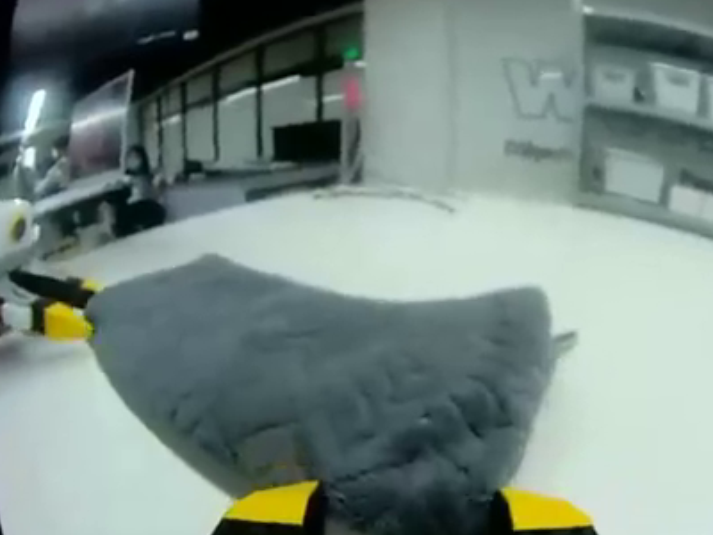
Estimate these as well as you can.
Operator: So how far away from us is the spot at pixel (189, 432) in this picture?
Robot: 0.15 metres
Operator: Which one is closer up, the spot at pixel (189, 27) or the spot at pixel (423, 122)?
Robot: the spot at pixel (189, 27)
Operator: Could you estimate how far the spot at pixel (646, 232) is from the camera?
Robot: 0.68 metres
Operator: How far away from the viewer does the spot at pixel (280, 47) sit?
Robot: 4.01 metres
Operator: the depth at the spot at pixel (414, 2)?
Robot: 2.41 metres
